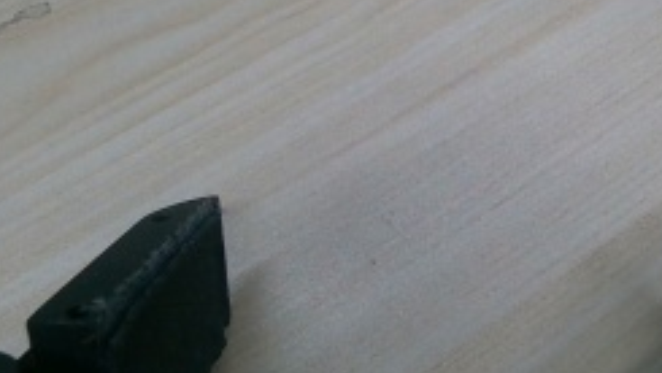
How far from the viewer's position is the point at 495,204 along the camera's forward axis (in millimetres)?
112

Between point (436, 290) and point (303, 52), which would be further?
point (303, 52)

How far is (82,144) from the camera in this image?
12.9 centimetres

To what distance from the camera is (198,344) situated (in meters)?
0.08

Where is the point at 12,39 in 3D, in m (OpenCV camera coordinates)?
(-0.073, -0.034, 0.146)

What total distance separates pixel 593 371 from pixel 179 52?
109 mm

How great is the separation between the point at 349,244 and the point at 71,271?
5.2 centimetres

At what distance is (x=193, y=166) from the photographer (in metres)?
0.12

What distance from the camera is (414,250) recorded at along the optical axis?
109 mm

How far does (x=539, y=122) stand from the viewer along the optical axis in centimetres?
11.9

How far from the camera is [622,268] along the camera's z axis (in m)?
0.10

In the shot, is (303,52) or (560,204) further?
(303,52)

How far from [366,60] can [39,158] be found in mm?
71

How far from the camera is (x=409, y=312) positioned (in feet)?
0.34

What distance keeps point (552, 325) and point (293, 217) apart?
0.05 metres

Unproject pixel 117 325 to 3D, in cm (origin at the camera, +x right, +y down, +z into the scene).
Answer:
(-2.3, 1.5, 6.7)

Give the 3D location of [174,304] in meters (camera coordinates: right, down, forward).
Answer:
(-0.020, 0.015, 0.078)

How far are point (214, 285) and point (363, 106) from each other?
5.4 cm

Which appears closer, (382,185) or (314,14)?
(382,185)

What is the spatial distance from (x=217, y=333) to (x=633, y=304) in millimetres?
73

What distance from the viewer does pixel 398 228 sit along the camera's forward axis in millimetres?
112
